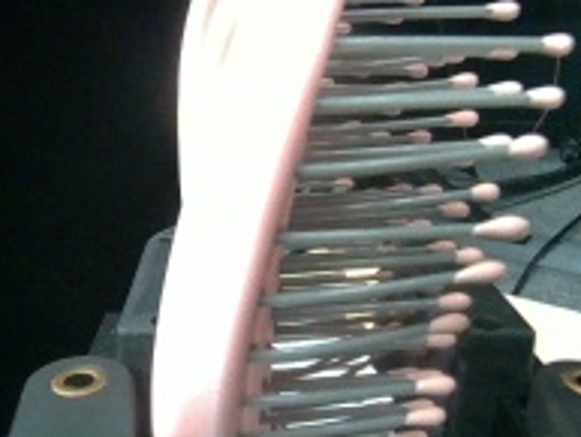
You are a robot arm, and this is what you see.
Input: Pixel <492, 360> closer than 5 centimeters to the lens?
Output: No
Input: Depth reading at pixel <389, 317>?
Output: 7.9 centimeters
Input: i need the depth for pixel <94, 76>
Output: 114.2 centimeters
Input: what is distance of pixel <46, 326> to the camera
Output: 117.2 centimeters
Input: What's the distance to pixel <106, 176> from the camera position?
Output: 119.9 centimeters
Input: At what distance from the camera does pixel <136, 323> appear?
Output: 7.8 centimeters
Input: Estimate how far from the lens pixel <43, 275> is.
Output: 115.0 centimeters
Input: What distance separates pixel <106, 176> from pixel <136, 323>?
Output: 117.1 centimeters
